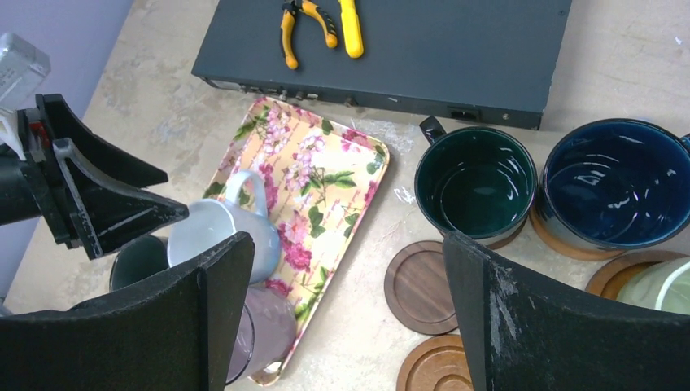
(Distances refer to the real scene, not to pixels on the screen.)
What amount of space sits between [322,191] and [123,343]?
0.349 m

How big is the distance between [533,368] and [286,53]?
0.403m

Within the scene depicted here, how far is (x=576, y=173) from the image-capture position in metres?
0.308

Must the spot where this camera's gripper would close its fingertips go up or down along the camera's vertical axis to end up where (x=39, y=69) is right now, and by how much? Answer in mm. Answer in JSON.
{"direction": "up", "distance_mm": 101}

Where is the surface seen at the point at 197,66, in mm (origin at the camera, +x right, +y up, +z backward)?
(-212, 185, -481)

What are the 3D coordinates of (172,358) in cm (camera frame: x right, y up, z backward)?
(-4.2, -3.7, -8.3)

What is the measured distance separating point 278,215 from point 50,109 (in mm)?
231

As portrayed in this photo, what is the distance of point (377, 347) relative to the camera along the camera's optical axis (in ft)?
1.163

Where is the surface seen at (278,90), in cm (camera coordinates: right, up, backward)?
(-9.2, 14.0, -44.6)

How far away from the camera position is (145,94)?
580 millimetres

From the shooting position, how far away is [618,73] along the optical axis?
32.9cm

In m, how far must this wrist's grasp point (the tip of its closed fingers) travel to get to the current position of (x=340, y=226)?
0.245

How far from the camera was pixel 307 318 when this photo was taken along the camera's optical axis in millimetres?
372

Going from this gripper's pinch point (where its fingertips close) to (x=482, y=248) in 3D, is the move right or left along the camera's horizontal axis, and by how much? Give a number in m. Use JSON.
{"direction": "right", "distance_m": 0.046}

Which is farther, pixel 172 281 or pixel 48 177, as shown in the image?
pixel 48 177

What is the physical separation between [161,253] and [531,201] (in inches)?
14.42

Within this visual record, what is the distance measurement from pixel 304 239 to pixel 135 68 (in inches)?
18.38

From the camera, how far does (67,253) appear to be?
562 mm

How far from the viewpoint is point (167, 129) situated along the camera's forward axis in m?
0.540

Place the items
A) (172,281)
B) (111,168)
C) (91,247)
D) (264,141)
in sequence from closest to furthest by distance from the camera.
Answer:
(172,281) → (91,247) → (111,168) → (264,141)

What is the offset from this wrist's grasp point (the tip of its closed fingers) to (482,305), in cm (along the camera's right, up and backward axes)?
(4.1, -1.6, 4.3)

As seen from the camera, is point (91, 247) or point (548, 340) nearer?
point (548, 340)

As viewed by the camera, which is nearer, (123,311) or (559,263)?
(123,311)

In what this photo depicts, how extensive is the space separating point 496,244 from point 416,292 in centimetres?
8.9

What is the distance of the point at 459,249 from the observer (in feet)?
0.426

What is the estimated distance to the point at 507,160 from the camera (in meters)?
0.296

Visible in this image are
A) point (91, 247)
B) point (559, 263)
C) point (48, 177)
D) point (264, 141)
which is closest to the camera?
point (48, 177)
